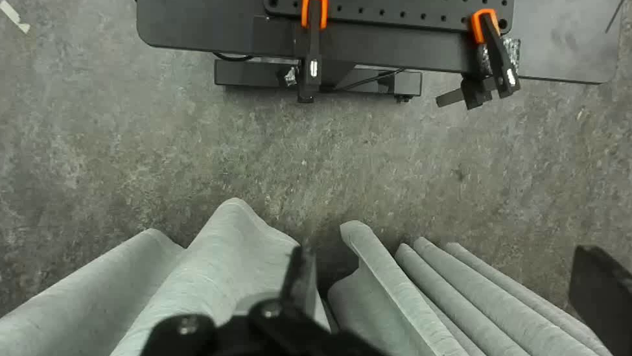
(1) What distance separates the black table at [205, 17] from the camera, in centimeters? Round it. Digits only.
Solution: 57
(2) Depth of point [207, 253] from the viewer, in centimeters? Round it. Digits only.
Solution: 87
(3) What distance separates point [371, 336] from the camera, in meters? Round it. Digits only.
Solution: 1.06
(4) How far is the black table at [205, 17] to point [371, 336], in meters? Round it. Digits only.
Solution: 0.78
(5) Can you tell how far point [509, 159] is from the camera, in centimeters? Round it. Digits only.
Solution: 167
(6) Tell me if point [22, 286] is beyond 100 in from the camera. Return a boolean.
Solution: false
